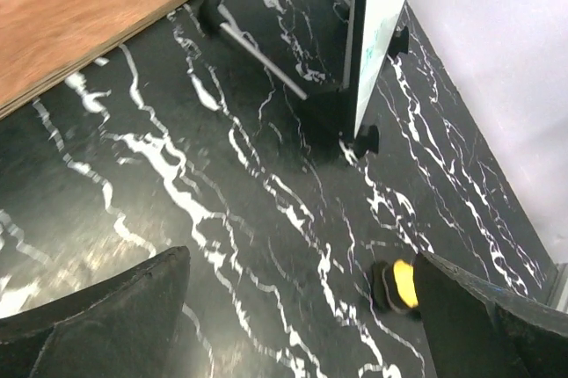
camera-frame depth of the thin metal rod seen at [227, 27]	0.28 meters
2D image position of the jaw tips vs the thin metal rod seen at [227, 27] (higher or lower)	Lower
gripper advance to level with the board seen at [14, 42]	0.10 meters
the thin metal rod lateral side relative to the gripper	Left
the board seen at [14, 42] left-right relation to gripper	Left
